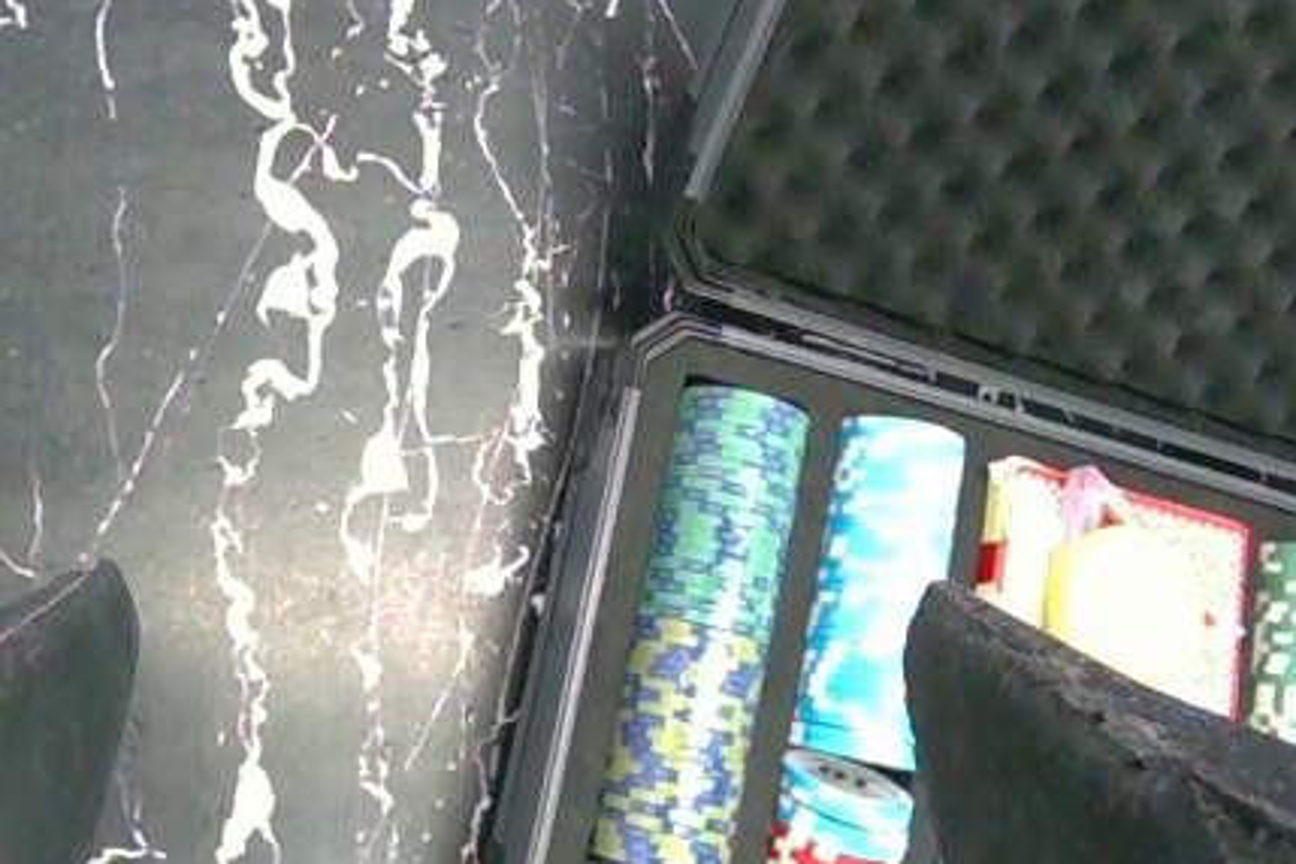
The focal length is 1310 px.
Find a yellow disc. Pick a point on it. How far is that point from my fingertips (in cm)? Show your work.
Where the fingertips would meet: at (508, 600), depth ≈ 14.9 cm
Yellow disc: at (1125, 590), depth ≈ 38.1 cm
Forward = object depth − fingertip depth = 38.1 − 14.9 = 23.2 cm
Right of the fingertips ≈ 17.7 cm
Down from the fingertips ≈ 2.5 cm
Total distance = √(forward² + right² + down²) = √(23.2² + 17.7² + 2.5²) = 29.3 cm
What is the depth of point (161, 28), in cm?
41.0
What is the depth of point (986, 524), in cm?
39.7
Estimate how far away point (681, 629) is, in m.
0.355
